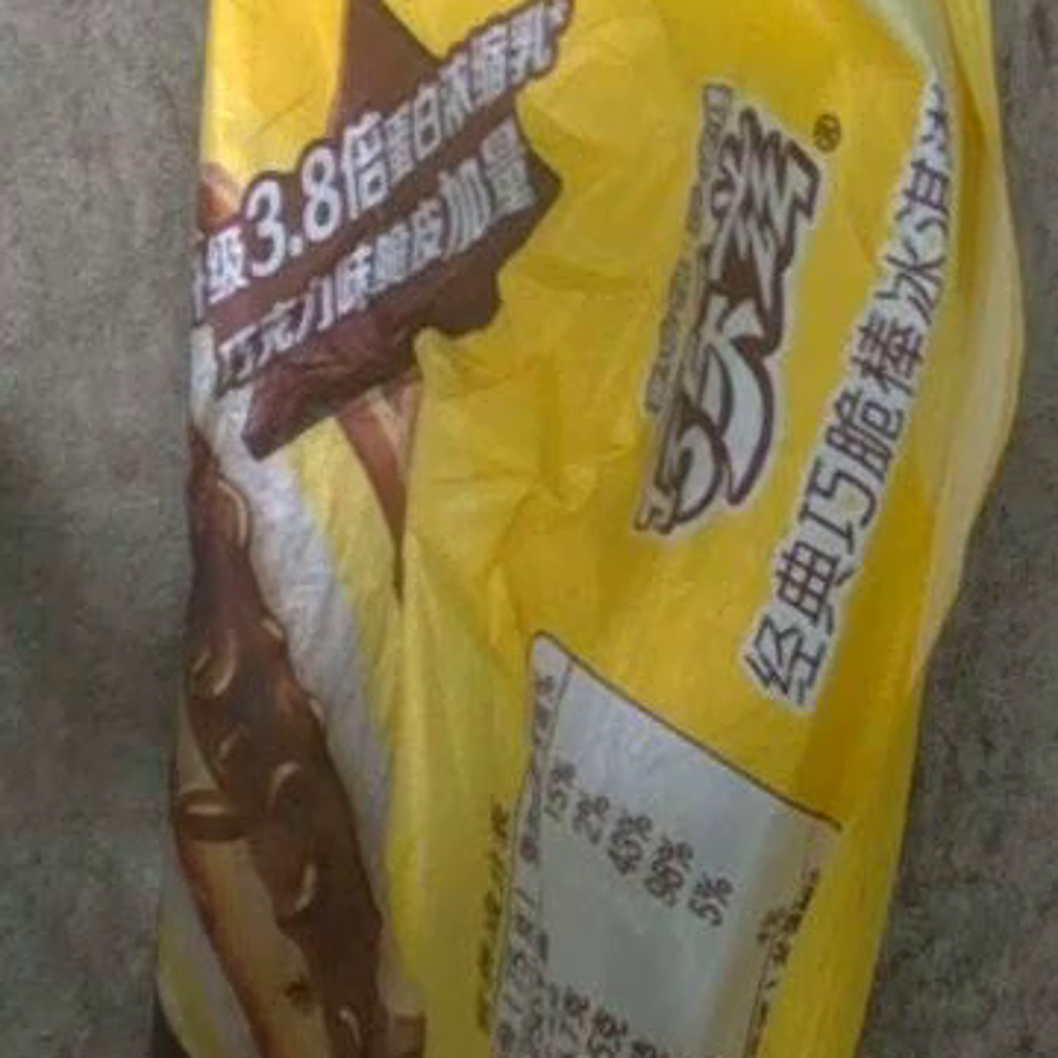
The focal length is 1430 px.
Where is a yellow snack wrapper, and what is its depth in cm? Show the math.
Location: (589, 454)
Endpoints: (191, 330), (1019, 373)
Apparent size = sqrt((1019 - 191)^2 + (373 - 330)^2) = 829 px
Physical size ≈ 6.8 cm
Depth = focal length * physical size / apparent size = 1430 * 6.8 / 829 = 11.7 cm
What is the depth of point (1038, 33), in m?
0.137
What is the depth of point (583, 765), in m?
0.106
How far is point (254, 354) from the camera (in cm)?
11.4
